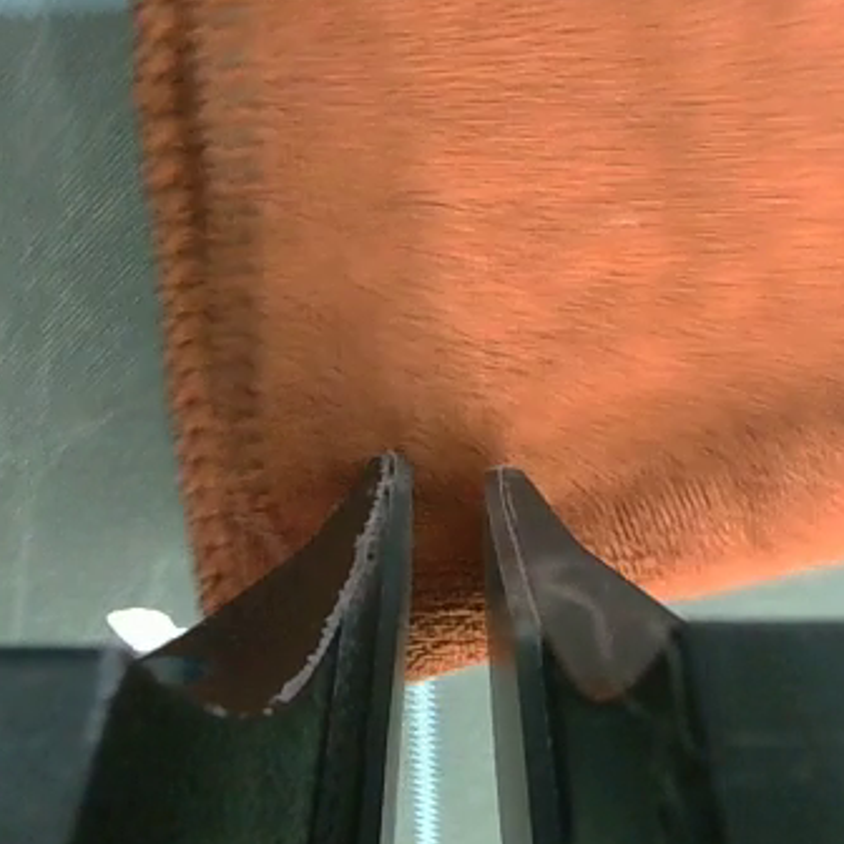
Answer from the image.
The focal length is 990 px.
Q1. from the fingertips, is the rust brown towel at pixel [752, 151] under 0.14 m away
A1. Yes.

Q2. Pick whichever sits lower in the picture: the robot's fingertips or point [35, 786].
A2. Point [35, 786].

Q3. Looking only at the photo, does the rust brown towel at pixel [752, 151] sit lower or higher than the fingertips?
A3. Higher.

